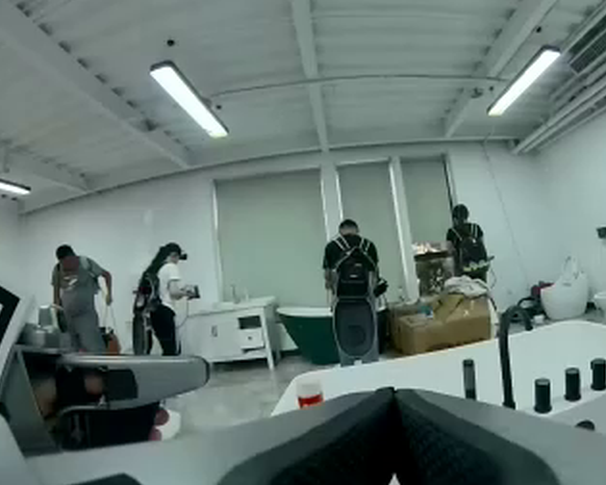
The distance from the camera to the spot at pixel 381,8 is 8.1 feet.
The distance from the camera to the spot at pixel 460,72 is 11.2 feet.
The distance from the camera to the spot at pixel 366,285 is 9.1 feet.
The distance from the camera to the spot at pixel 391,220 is 17.9 feet.
